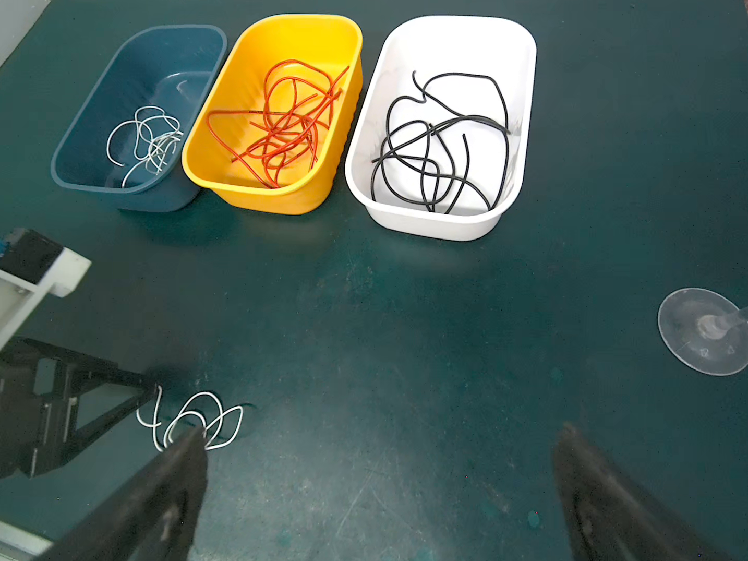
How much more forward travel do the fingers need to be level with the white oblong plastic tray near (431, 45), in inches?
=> about 16.4 inches
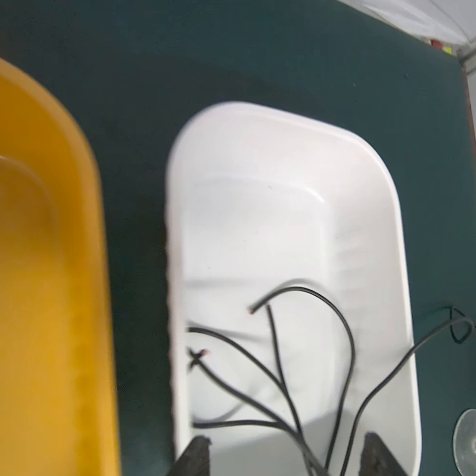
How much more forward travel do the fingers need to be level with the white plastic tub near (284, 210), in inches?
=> about 7.5 inches
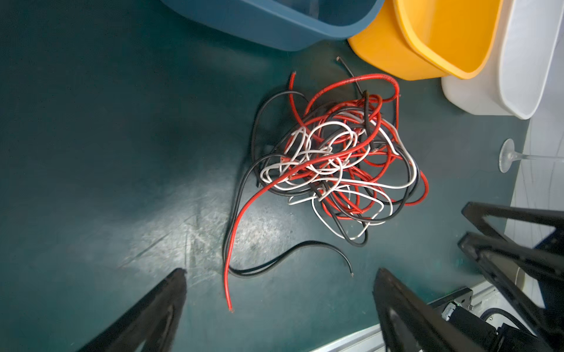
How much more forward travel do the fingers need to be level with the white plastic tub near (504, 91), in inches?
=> about 6.9 inches
